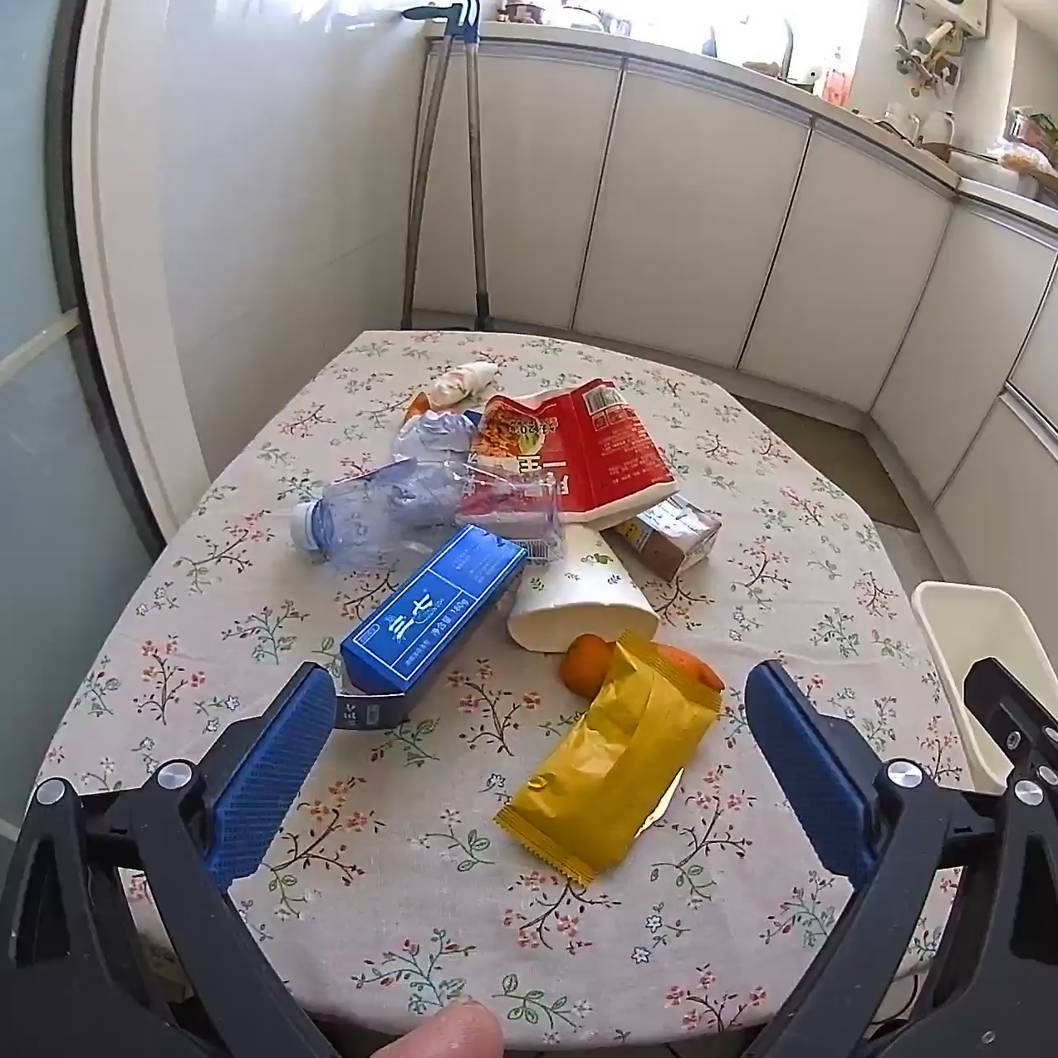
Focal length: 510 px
open gripper how much for the blue box in cm?
Answer:
4.2
Please determine how far apart the white paper cup seen at x=568, y=598 and the yellow wrapper seen at x=582, y=811 are. I need it in cm.
Answer:
11.7
Pick the nearer of the blue box and the white paper cup.
Answer:
blue box
What distance separates the yellow wrapper from the camera in cm?
Answer:
21.2
